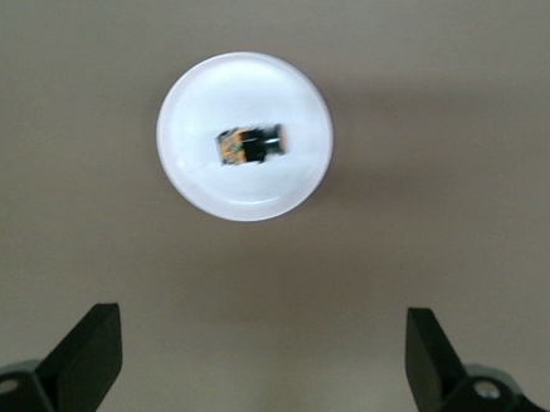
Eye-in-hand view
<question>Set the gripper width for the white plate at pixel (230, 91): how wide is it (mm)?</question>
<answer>Around 186 mm</answer>
